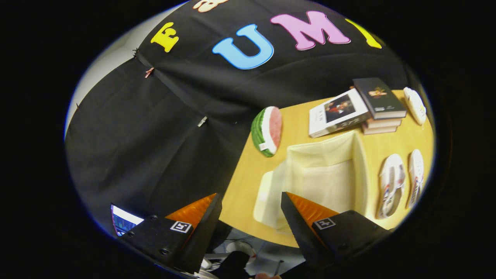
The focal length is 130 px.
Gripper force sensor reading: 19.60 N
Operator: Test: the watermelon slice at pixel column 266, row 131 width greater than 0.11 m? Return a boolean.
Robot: true
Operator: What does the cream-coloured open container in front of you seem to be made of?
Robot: It seems to be made of plastic.
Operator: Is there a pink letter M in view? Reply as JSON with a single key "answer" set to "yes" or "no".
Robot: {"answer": "yes"}
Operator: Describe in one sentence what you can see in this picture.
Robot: A wide-angle view past two black and orange gripper fingers shows a light wooden table holding a cream bin, a watermelon-slice-shaped item, some stacked books or boxes and a pair of shoes, with black fabric and colourful letters behind it.
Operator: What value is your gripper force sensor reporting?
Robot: 19.60 N
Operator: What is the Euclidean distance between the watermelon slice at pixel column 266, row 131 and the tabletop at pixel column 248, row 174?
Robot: 0.268 m
